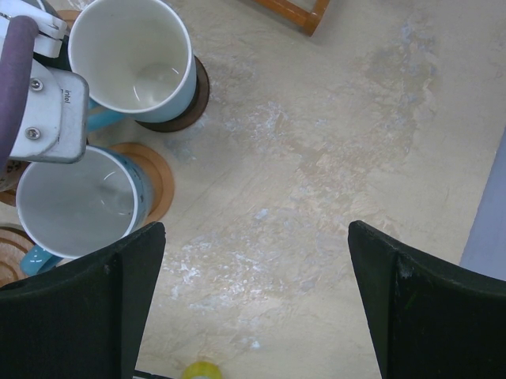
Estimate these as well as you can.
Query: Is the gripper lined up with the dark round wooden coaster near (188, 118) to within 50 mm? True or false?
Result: False
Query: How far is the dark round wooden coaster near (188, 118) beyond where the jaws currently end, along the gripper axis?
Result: 18 cm
